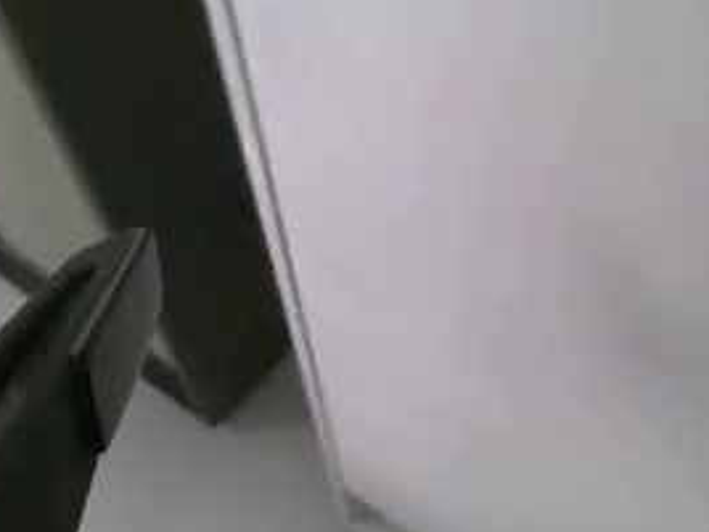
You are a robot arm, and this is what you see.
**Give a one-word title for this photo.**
Closeup

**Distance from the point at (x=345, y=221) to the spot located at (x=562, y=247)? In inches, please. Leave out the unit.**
5.4

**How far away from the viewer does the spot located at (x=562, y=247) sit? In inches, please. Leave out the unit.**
14.7

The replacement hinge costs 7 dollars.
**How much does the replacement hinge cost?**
7 dollars

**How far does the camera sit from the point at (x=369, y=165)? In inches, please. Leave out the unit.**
16.5

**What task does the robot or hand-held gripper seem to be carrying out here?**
The exact task isn't clear, but the gripper is close to a large flat panel.

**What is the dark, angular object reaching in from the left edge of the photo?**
It looks like a finger of the gripper.

